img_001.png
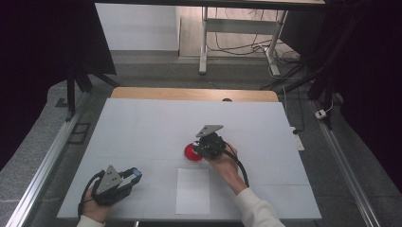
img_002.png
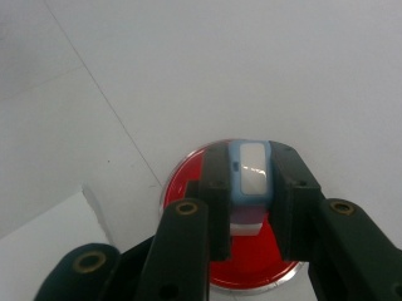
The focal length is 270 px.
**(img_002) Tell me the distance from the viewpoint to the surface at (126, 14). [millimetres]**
231 mm

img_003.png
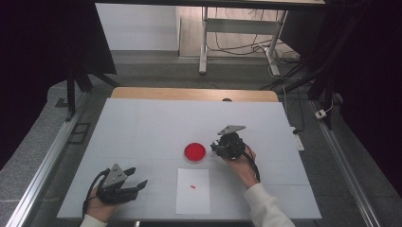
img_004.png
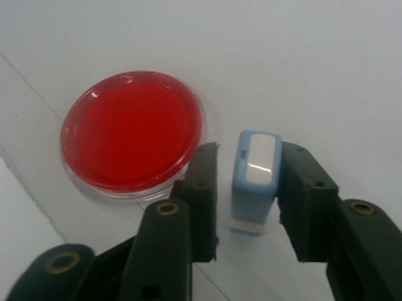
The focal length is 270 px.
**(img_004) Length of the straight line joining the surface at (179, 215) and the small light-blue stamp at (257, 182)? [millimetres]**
30 mm

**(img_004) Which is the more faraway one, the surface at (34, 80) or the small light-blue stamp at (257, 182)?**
the surface at (34, 80)

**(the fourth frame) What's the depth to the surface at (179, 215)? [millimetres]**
69 mm

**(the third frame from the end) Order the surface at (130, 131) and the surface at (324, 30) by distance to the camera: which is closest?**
the surface at (130, 131)

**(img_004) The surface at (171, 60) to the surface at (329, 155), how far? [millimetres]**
121 mm

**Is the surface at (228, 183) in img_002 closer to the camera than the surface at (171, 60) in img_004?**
yes

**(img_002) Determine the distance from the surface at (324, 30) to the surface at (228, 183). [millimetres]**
200 mm

